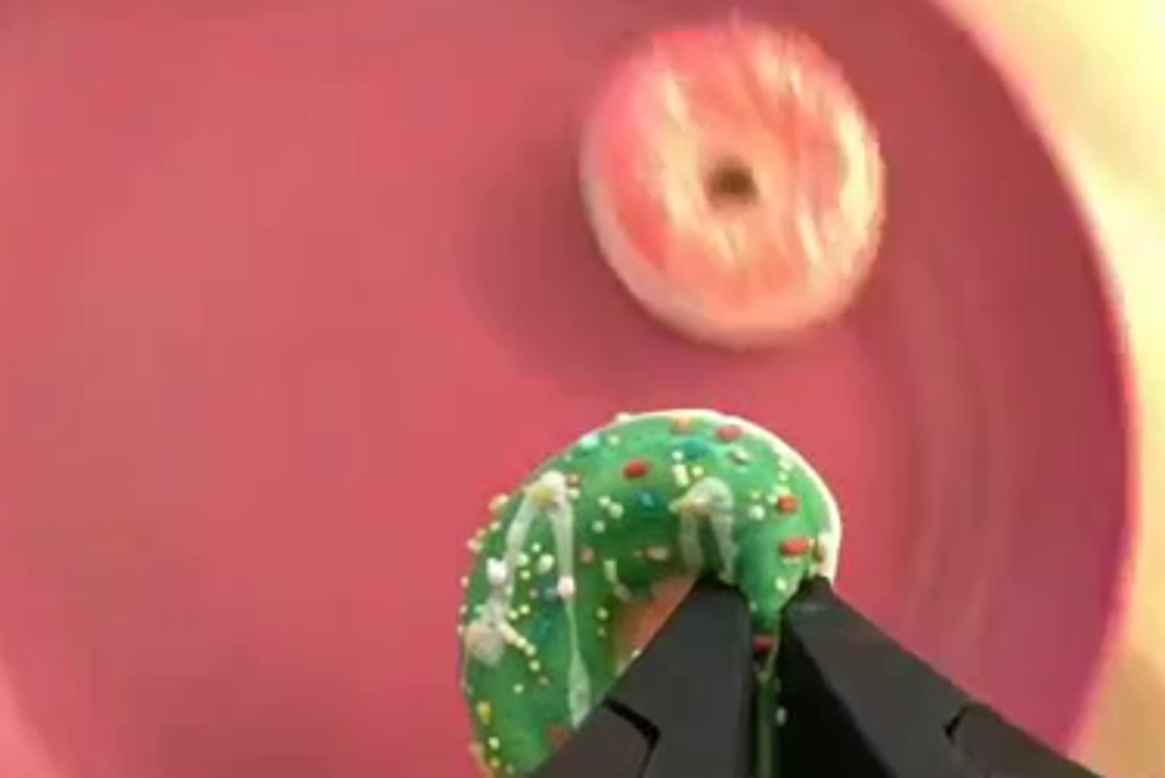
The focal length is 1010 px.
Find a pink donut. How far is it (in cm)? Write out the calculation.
Position in the image: (732, 175)
Edges: (593, 220), (878, 148)
Size in the image = √((878 − 593)² + (220 − 148)²) = 294 px
Real size ≈ 4.7 cm
Distance = focal length × real size ÷ size in the image = 1010 × 4.7 ÷ 294 = 16.1 cm
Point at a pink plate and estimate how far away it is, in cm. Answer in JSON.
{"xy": [168, 311], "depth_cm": 15.0}
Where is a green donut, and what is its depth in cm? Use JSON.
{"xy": [677, 497], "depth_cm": 10.8}
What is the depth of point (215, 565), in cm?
14.5
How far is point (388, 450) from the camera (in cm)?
15.2
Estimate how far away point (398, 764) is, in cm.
14.3
